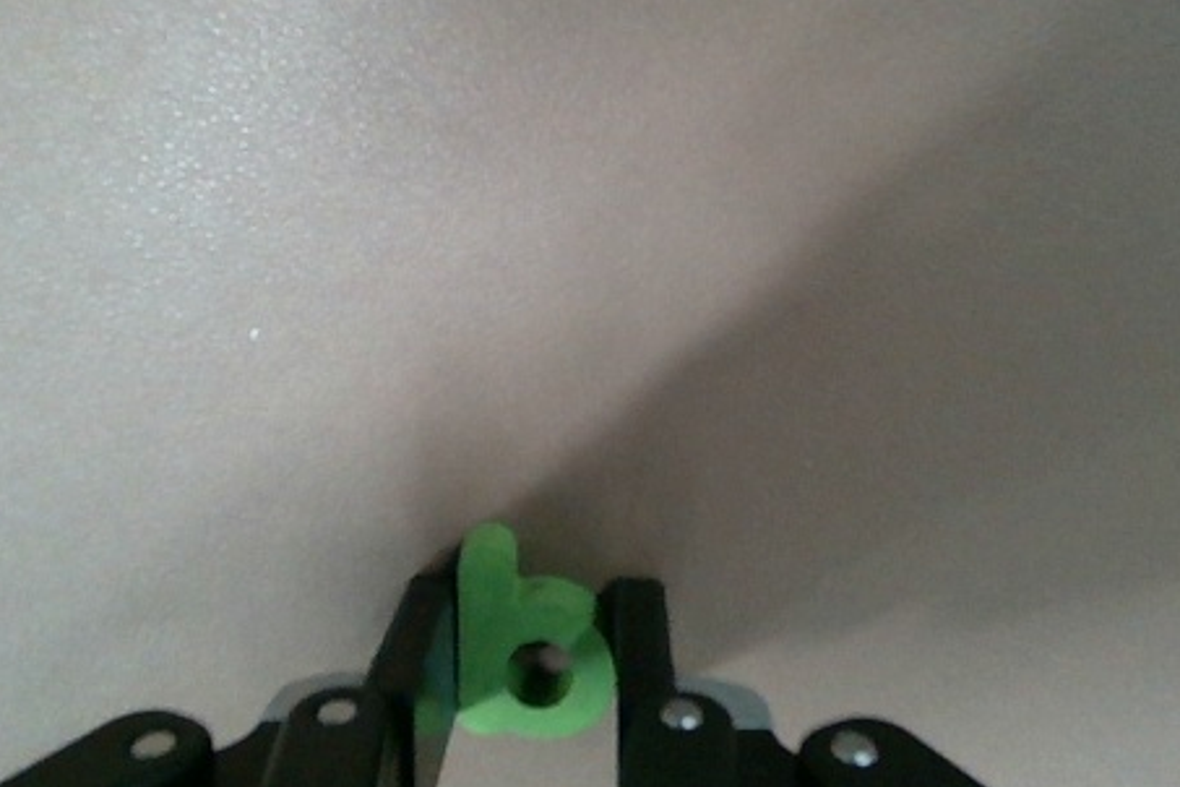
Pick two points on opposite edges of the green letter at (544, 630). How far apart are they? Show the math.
Real span ≈ 2.0 cm
Opposite edges: (458, 629), (596, 631)
Span in pixels = √((596 − 458)² + (631 − 629)²) = 138 px
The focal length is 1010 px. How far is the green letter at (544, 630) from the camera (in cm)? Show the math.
Distance from the camera = focal length × real span / span in pixels = 1010 × 2.0 / 138 = 14.6 cm
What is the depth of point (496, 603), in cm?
14.3
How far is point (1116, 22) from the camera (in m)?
0.134
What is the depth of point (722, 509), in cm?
15.3
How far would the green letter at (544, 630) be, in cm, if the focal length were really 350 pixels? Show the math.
Distance from the camera = focal length × real span / span in pixels = 350 × 2.0 / 138 = 5.1 cm
